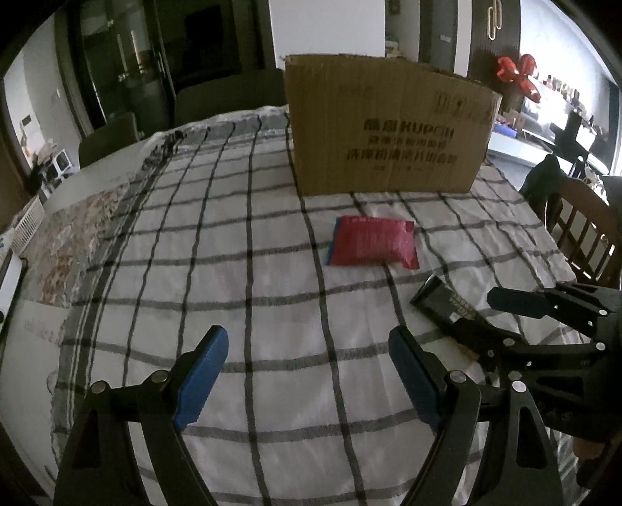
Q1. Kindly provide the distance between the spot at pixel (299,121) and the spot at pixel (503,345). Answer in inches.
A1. 9.3 inches

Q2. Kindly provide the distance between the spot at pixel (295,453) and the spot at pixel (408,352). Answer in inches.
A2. 4.0 inches

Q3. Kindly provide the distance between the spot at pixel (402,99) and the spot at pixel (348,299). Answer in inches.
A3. 7.4 inches

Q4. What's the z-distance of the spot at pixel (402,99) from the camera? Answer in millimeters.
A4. 169 millimeters

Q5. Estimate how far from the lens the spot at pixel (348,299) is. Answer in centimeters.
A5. 18.4 centimeters

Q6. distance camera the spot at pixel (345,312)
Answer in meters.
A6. 0.178 meters

